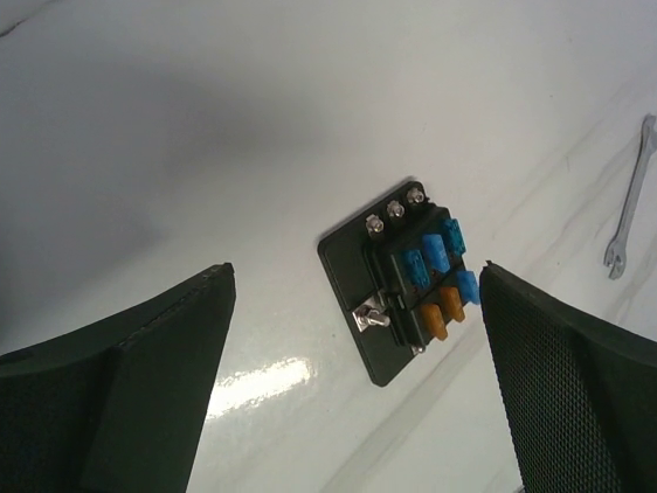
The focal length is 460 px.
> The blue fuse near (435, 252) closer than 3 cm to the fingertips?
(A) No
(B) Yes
A
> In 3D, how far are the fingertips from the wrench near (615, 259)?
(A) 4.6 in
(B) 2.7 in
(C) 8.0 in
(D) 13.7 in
D
